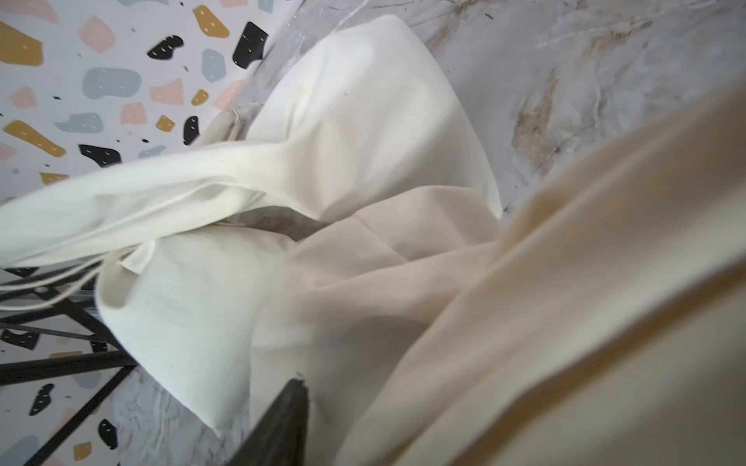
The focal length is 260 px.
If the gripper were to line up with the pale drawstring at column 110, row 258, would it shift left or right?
Left, as far as I can tell.
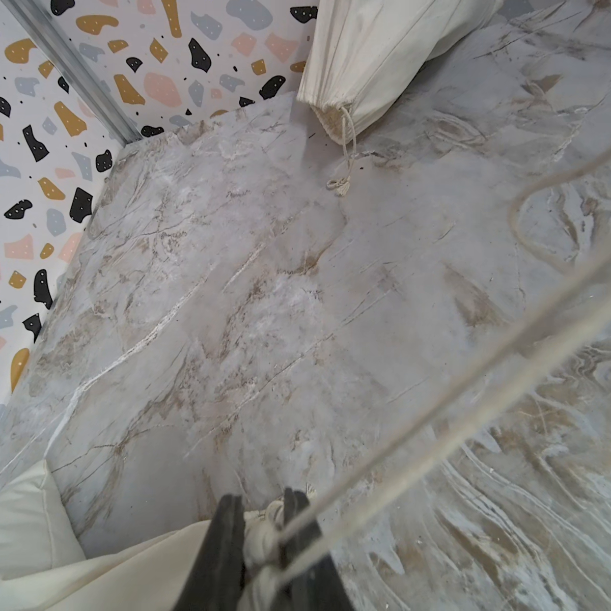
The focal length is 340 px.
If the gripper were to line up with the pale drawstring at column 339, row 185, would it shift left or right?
Right, as far as I can tell.
